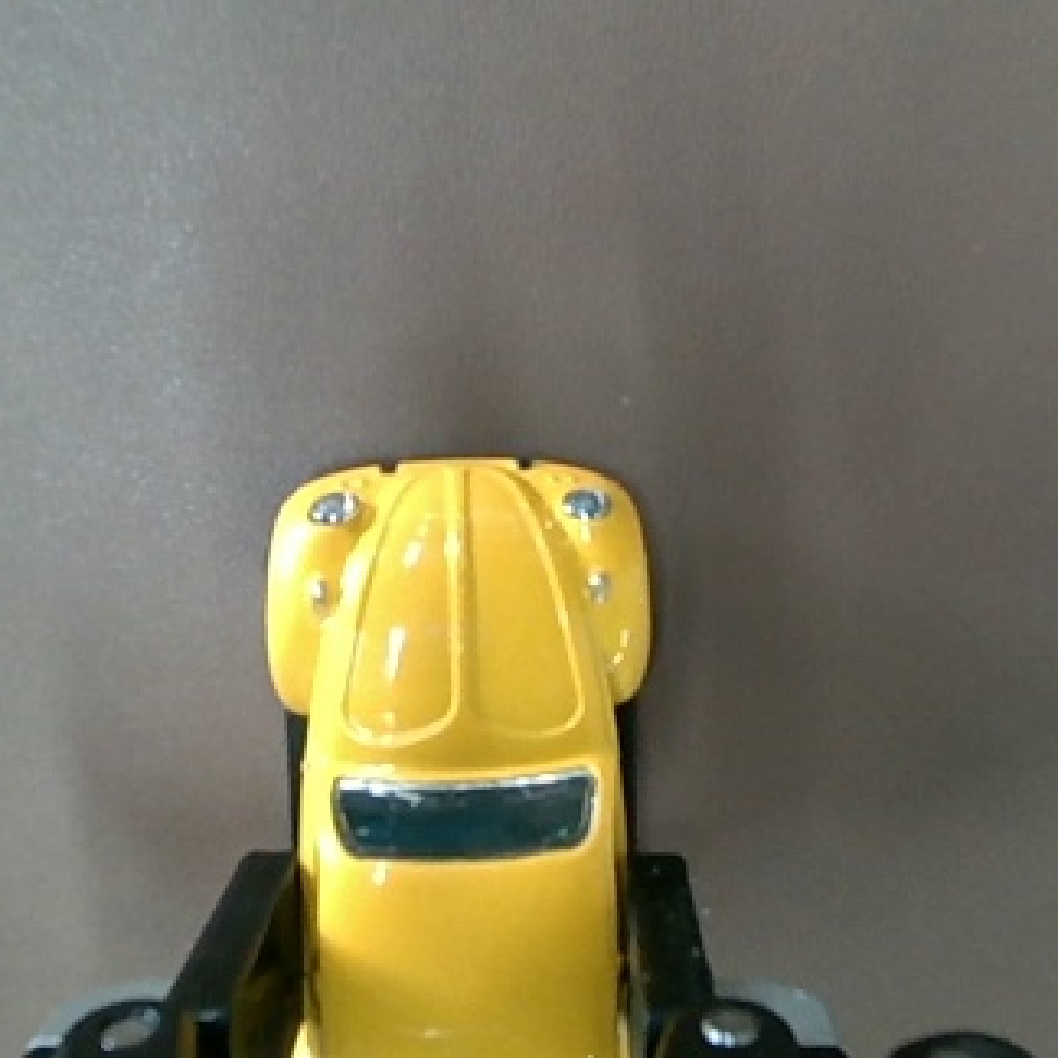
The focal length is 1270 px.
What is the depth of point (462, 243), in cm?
16.8
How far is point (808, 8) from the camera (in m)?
0.168
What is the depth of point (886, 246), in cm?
17.1
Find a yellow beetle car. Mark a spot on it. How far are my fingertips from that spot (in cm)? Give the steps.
Where the fingertips would meet: at (459, 920), depth ≈ 16.4 cm
Yellow beetle car: at (458, 609), depth ≈ 14.7 cm
Ahead = object depth − fingertip depth = 14.7 − 16.4 = -1.7 cm
Right of the fingertips ≈ 0.1 cm
Down from the fingertips ≈ -4.3 cm
Total distance = √(ahead² + right² + down²) = √((-1.7)² + 0.1² + (-4.3)²) = 4.6 cm
